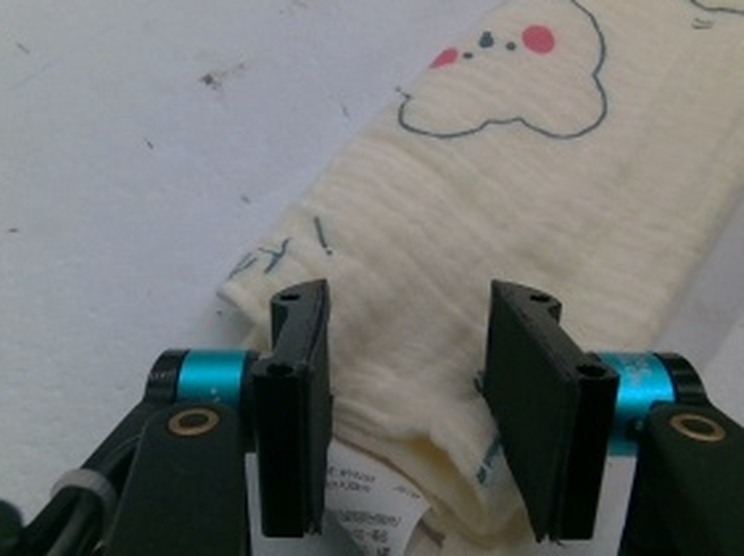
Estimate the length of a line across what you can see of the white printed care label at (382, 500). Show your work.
Real size ≈ 1.2 cm
Endpoints: (348, 531), (405, 480)
Apparent size = √((405 − 348)² + (531 − 480)²) = 76 px
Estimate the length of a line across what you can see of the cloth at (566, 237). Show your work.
Real size ≈ 7.6 cm
Endpoints: (377, 119), (674, 305)
Apparent size = √((674 − 377)² + (305 − 119)²) = 350 px
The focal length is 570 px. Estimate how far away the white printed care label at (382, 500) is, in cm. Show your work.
Distance from the camera = focal length × real size ÷ apparent size = 570 × 1.2 ÷ 76 = 9.0 cm
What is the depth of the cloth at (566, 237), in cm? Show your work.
Distance from the camera = focal length × real size ÷ apparent size = 570 × 7.6 ÷ 350 = 12.4 cm
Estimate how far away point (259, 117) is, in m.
0.154
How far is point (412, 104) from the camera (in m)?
0.138
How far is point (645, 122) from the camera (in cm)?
14.2
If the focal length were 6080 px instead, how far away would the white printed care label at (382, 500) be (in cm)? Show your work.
Distance from the camera = focal length × real size ÷ apparent size = 6080 × 1.2 ÷ 76 = 96.0 cm
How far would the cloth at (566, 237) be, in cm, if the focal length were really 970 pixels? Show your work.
Distance from the camera = focal length × real size ÷ apparent size = 970 × 7.6 ÷ 350 = 21.1 cm
